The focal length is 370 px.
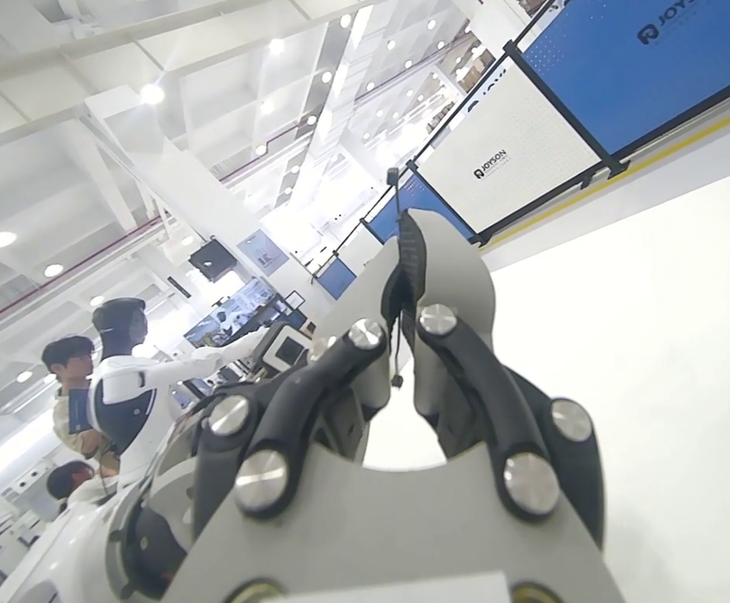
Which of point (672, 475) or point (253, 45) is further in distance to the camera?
point (253, 45)

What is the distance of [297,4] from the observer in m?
5.552

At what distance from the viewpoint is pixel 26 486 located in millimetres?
6734

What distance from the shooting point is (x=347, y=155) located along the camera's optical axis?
7.771m

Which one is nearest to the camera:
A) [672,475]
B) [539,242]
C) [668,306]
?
[672,475]

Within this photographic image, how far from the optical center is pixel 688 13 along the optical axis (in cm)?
129.8

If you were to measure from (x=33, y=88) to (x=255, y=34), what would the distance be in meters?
3.037

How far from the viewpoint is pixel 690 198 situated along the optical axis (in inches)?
13.92

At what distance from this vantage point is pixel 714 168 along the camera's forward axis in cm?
126.6

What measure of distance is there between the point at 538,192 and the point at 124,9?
20.957 feet

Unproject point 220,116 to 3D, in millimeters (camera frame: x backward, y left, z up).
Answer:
(-6523, 2721, 3575)

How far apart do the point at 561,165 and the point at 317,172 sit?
21.012 ft

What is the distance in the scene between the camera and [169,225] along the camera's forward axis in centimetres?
699.7

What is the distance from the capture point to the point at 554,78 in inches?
74.32

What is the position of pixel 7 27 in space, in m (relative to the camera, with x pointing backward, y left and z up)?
(-4.195, 4.274, 3.313)

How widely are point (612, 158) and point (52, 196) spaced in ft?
25.402

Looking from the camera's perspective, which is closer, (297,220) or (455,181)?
(455,181)

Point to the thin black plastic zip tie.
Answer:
(393, 176)
